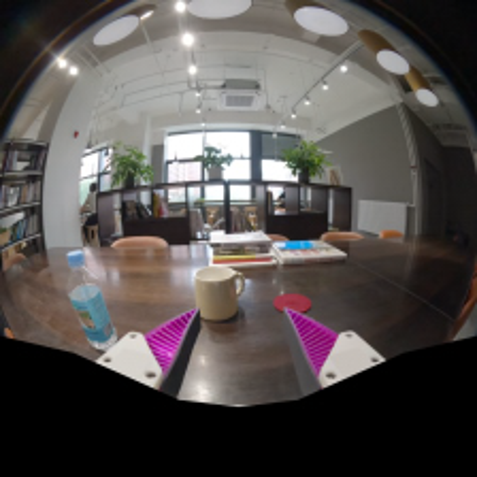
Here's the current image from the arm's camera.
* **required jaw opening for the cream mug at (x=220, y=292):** 88 millimeters.
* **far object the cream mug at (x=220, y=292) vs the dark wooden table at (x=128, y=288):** The dark wooden table.
